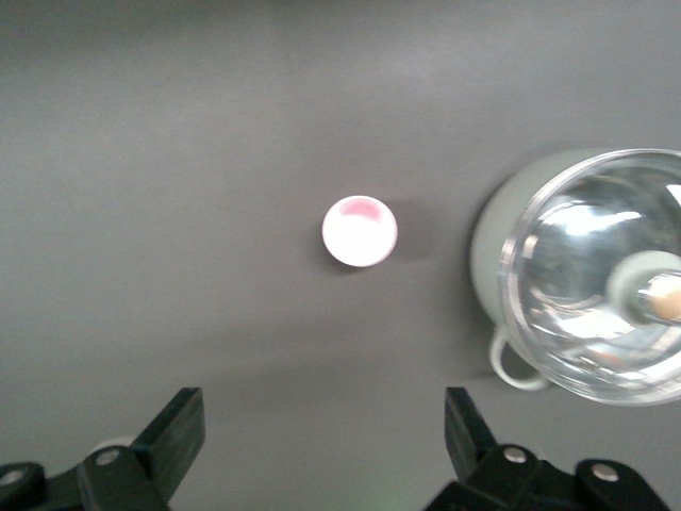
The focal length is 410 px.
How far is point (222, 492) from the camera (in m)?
0.61
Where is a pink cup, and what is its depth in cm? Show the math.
Location: (361, 232)
Endpoints: (321, 232), (397, 232)
Apparent size = 397 − 321 = 76 px
True size ≈ 9.2 cm
Distance from the camera = focal length × true size / apparent size = 410 × 9.2 / 76 = 49.6 cm
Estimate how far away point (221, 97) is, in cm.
50.3
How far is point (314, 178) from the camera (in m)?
0.52
